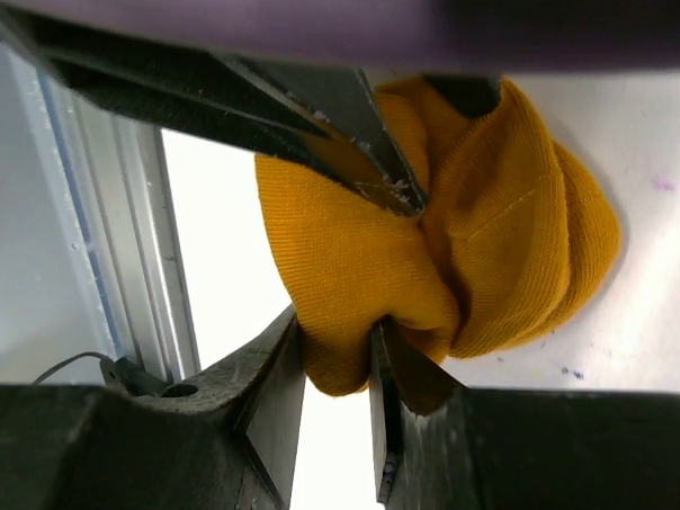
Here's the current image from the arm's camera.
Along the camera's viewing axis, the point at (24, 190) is 11.1 in out.
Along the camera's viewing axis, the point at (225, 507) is 2.7 in out.
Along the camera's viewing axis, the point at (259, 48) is 2.0 in out.
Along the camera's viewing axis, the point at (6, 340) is 17.5 in out.
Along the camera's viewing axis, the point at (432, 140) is 4.8 in out.
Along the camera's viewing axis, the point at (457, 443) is 1.4 in out.
